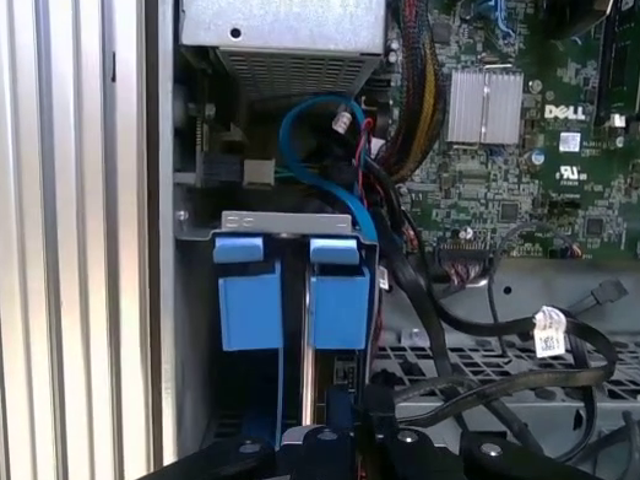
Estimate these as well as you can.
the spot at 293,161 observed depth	225 millimetres
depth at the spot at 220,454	103 millimetres
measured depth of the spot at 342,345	171 millimetres
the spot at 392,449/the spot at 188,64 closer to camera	the spot at 392,449
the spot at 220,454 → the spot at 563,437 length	205 millimetres
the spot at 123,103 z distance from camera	312 millimetres
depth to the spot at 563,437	239 millimetres
